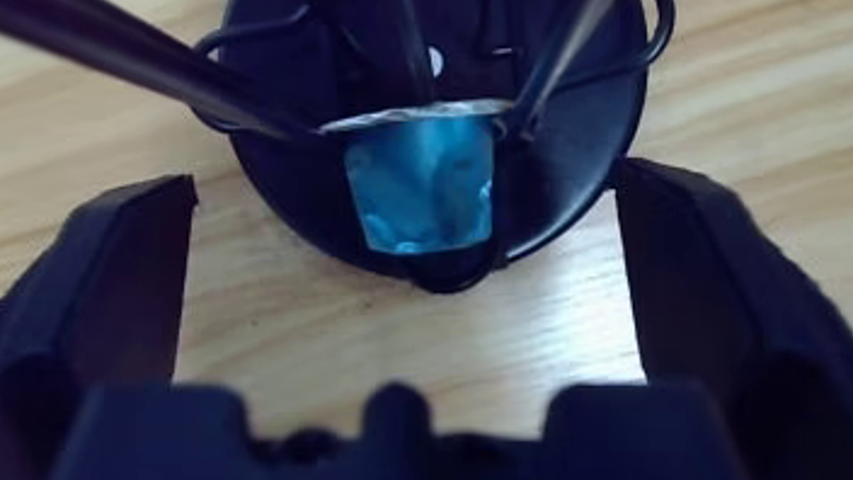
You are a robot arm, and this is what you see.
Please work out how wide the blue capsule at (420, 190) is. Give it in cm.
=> 2.6 cm
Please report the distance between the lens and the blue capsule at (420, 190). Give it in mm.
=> 123 mm
